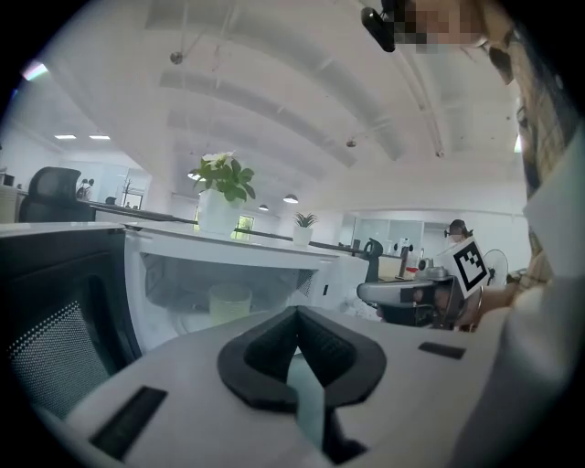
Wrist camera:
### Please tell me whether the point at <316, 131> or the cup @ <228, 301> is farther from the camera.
Probably the point at <316, 131>.

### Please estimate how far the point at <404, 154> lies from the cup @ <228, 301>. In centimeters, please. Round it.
The distance is about 429 centimeters.

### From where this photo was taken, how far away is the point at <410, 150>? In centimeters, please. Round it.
Somewhere near 237 centimeters.

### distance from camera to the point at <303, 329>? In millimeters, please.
Roughly 91 millimeters from the viewpoint.

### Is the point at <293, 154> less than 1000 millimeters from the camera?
no

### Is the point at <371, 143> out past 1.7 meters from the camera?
yes

